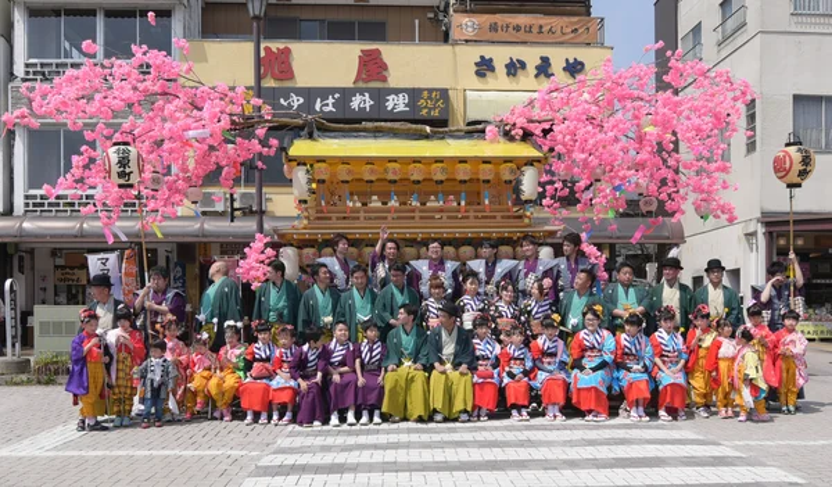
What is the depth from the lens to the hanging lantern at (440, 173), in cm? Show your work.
Edge pixels: (439, 161), (439, 184)
Physical size across the line of sight ≈ 35.0 cm
Size in the image = 184 − 161 = 23 px
Focal length ≈ 810 px
Distance = focal length × physical size / size in the image = 810 × 35.0 / 23 = 1232.6 cm
